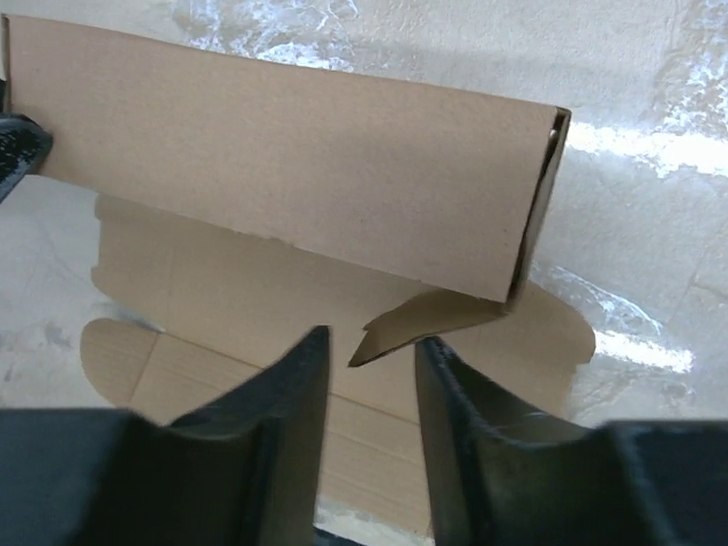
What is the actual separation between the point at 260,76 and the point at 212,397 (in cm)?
19.7

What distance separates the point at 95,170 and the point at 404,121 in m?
0.10

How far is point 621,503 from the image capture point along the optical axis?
0.03 metres

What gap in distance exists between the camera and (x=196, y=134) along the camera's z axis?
0.441ft

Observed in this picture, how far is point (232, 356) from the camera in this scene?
25.5cm

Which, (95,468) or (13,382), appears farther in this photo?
(13,382)

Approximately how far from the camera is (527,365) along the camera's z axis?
0.674ft

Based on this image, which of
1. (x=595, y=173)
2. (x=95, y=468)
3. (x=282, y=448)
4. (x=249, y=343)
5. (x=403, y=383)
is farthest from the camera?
(x=249, y=343)

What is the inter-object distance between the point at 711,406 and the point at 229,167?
211 millimetres

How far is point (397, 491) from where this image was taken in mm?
238

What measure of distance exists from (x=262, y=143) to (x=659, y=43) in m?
0.16

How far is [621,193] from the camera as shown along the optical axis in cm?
18.2

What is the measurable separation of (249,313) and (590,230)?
172mm

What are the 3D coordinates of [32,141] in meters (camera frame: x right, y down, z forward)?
(-0.105, -0.042, 0.146)

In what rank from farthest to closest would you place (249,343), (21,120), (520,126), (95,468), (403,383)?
(249,343) → (403,383) → (21,120) → (520,126) → (95,468)

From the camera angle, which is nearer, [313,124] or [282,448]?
[282,448]

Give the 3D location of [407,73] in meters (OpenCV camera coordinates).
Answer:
(0.019, -0.088, 0.200)

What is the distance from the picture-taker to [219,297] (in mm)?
251

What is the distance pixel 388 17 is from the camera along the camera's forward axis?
199 mm

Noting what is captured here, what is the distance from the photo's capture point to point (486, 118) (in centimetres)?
10.8

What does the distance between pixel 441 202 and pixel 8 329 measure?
33.1 cm

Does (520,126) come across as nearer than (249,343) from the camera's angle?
Yes

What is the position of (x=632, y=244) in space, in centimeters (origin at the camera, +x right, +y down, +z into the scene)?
(11.1, -1.2, 18.4)
